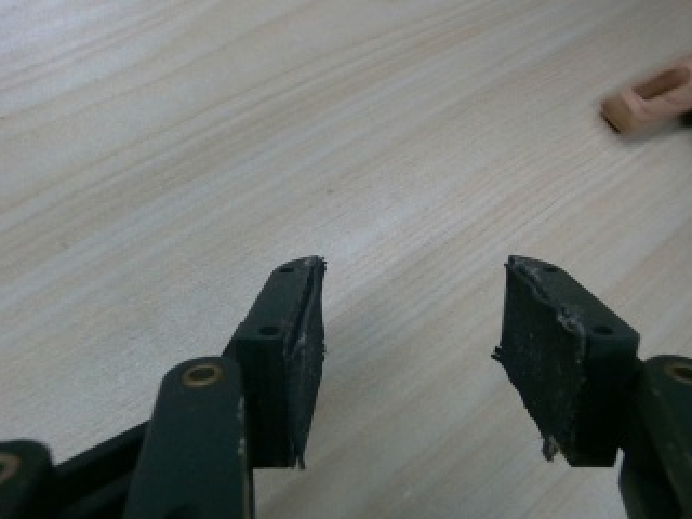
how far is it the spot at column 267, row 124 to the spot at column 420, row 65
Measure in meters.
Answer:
My estimate is 0.060 m.
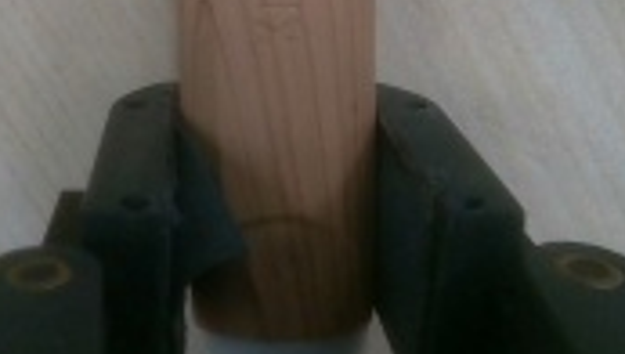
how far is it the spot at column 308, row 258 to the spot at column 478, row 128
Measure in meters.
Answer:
My estimate is 0.037 m.
